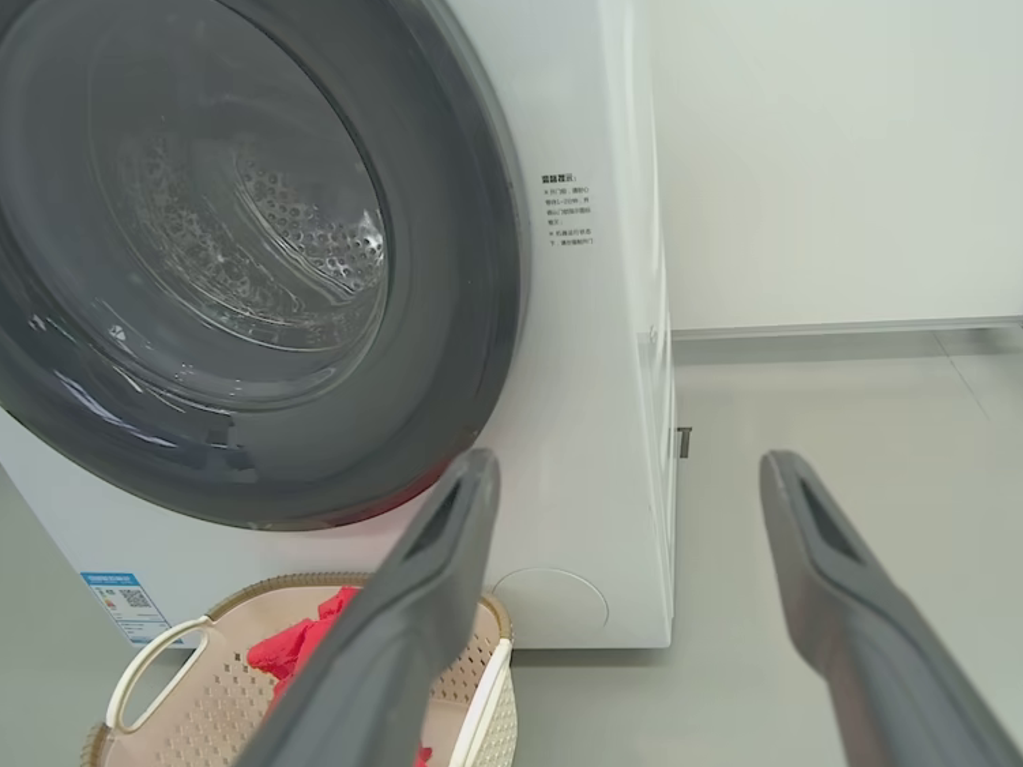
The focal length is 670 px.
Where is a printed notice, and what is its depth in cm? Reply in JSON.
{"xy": [564, 194], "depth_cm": 40.1}
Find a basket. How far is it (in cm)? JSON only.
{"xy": [158, 759], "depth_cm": 49.1}
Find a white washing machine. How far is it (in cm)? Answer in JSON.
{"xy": [249, 162], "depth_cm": 44.4}
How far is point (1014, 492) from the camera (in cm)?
79.2
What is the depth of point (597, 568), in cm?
56.8
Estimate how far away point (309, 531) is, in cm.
56.8
